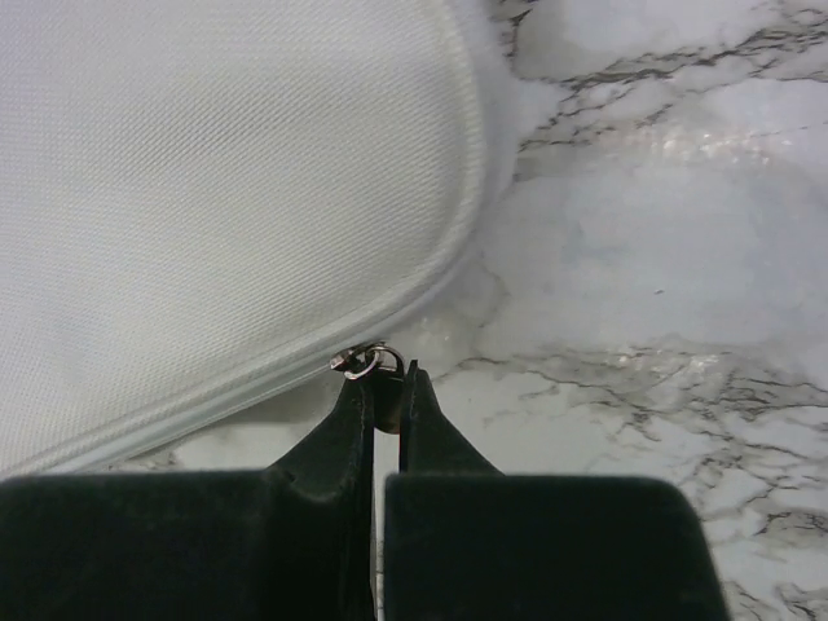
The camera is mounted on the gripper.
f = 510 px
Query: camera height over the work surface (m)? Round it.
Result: The camera is 0.19 m above the work surface.
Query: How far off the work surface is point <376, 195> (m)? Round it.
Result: Point <376, 195> is 0.09 m above the work surface.
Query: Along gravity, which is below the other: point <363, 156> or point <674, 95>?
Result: The one that's lower is point <674, 95>.
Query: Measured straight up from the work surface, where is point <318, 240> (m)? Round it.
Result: Measured up from the work surface, point <318, 240> is at 0.09 m.
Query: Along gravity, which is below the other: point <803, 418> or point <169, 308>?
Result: The one that's lower is point <803, 418>.
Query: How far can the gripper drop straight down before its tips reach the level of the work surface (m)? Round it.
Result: To bring its tips level with the work surface, the hand must descend 0.06 m.
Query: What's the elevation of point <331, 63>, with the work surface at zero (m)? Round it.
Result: Measured up from the work surface, point <331, 63> is at 0.09 m.
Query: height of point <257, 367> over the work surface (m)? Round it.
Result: Point <257, 367> is 0.09 m above the work surface.
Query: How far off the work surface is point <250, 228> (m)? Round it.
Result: Measured up from the work surface, point <250, 228> is at 0.09 m.
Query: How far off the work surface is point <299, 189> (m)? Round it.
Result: Relative to the work surface, the height of point <299, 189> is 0.09 m.
